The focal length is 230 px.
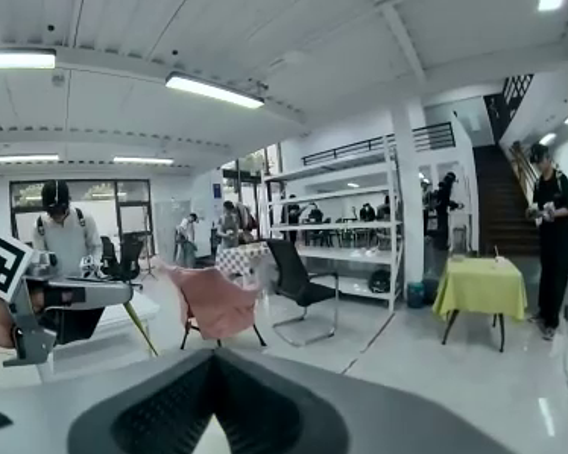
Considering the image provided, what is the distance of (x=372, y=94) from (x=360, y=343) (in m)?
3.056

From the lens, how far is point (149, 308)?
845mm

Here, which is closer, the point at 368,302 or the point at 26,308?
the point at 26,308

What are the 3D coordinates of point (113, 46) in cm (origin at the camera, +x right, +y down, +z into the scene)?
(-135.8, -165.3, 135.4)

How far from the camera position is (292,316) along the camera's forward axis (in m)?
2.599

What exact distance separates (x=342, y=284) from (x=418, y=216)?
1.293 meters

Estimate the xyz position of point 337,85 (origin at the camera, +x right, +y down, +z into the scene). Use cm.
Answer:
(79.0, -184.4, 290.1)

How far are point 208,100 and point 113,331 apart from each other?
3.000m

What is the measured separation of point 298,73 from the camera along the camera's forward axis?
2.530 m

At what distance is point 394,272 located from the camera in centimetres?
262.2

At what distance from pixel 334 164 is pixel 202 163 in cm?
286.6

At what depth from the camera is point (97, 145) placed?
2.851m

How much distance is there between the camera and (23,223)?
109.85 inches

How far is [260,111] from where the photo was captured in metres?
3.141

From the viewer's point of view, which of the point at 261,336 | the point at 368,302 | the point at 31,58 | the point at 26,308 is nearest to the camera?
the point at 26,308

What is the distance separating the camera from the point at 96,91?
184.4cm

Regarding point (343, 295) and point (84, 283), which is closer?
point (84, 283)

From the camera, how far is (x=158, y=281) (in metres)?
4.047

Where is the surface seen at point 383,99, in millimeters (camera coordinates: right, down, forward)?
(1405, -1683, 2962)

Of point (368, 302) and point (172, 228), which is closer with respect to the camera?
point (368, 302)

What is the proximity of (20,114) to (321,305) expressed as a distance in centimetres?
464.7

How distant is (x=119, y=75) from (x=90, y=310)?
2.351m

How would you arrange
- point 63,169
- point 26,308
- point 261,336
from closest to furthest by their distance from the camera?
point 26,308 → point 261,336 → point 63,169
